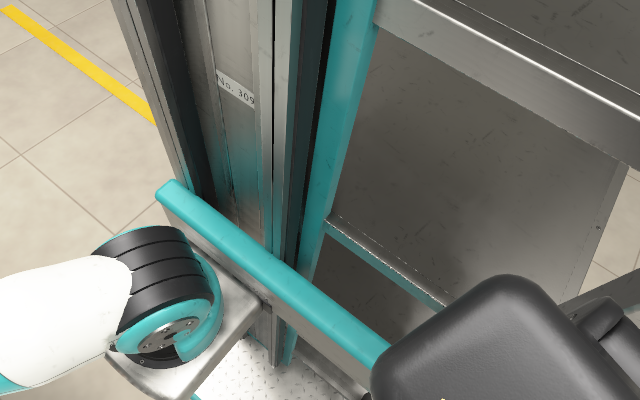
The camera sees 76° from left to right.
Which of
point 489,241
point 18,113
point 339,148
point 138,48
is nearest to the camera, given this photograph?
point 339,148

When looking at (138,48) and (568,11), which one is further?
(138,48)

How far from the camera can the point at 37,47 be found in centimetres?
208.2

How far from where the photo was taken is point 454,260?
0.418 m

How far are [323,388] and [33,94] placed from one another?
186.7 cm

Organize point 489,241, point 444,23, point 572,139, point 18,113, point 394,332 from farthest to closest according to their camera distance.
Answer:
point 18,113
point 394,332
point 572,139
point 489,241
point 444,23

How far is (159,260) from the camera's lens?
404mm

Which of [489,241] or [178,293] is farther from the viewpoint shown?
[489,241]

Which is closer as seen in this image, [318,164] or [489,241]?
[318,164]

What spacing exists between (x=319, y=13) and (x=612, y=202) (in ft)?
1.448

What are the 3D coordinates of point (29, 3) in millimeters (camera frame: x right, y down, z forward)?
(-1597, -1080, 2238)

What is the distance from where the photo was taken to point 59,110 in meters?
1.899

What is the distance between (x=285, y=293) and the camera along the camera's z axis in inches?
18.61

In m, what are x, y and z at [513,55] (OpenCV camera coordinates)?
(0.089, -0.067, 0.188)

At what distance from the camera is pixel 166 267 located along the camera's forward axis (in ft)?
1.318

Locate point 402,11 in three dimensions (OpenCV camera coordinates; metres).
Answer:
(0.042, -0.096, 0.208)

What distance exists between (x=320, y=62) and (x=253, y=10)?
0.056 meters

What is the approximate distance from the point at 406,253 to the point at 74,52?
2292mm

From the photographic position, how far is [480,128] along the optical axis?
1.690 ft

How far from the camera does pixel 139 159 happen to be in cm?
181.0

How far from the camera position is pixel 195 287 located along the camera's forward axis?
0.408 metres

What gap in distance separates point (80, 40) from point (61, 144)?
68.6 centimetres

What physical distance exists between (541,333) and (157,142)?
1.936 meters
